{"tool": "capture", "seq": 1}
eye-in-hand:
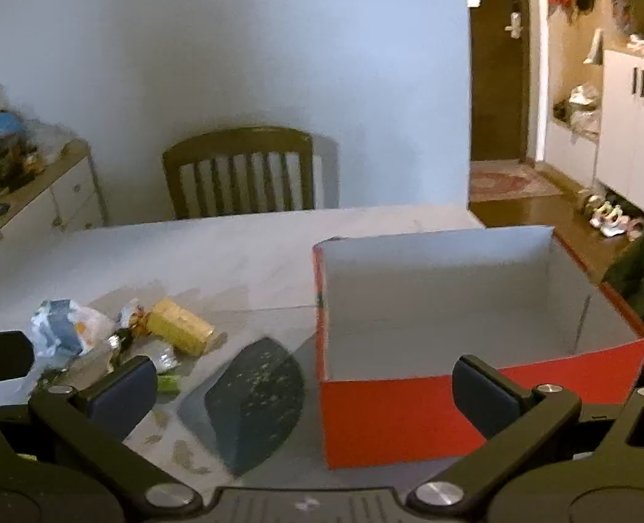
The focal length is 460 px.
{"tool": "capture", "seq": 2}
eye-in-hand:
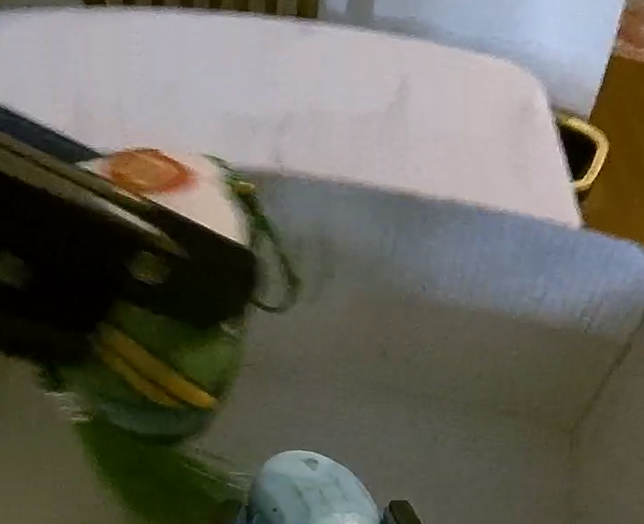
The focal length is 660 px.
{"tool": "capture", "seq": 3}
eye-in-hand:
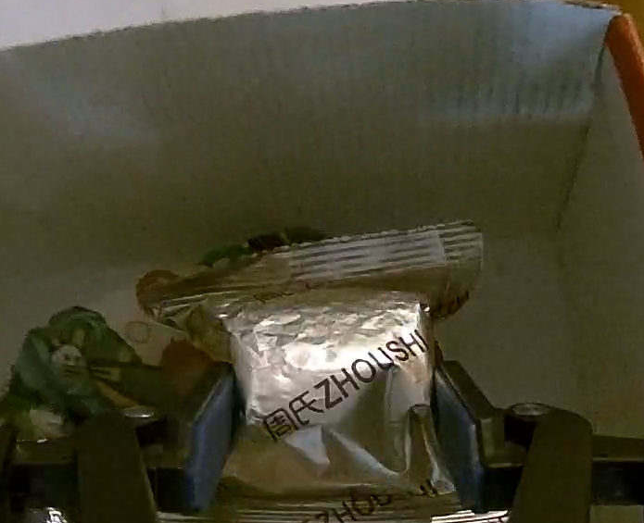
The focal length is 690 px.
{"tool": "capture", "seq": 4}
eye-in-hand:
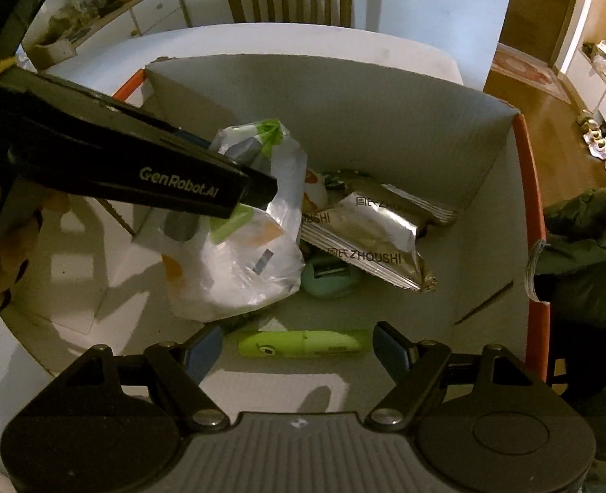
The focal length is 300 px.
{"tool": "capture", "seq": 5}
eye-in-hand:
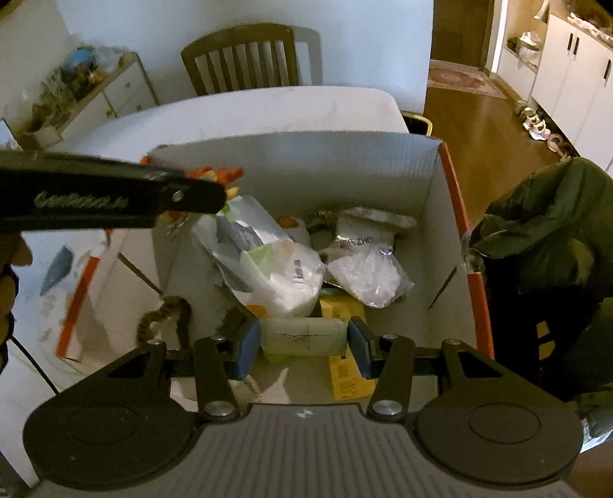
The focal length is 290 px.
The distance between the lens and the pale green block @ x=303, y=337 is 0.14 m.
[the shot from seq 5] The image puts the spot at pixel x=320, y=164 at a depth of 0.25 m.
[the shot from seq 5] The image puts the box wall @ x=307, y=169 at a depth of 0.25 m.
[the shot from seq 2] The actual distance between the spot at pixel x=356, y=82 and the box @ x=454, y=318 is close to 0.26 m.
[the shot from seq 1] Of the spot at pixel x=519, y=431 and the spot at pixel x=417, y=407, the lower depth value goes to the spot at pixel x=519, y=431.
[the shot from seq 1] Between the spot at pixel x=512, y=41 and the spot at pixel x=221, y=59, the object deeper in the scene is the spot at pixel x=512, y=41.
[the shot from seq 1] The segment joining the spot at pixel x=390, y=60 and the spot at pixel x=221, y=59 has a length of 0.53 m.
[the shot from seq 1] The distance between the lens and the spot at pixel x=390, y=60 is 1.35 m.
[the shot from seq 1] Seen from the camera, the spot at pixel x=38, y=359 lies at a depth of 0.51 m.
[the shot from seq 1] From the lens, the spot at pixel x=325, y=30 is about 1.29 m away.
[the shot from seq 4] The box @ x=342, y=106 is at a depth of 0.19 m.
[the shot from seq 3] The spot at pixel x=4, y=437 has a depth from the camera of 0.08 m.
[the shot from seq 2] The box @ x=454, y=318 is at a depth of 0.26 m.
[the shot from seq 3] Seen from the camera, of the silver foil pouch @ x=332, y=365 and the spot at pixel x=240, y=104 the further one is the spot at pixel x=240, y=104.
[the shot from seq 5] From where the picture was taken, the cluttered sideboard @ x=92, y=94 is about 0.77 m away.
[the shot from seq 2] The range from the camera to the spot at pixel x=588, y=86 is 1.26 m.
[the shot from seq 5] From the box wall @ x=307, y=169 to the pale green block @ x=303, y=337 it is 0.17 m.
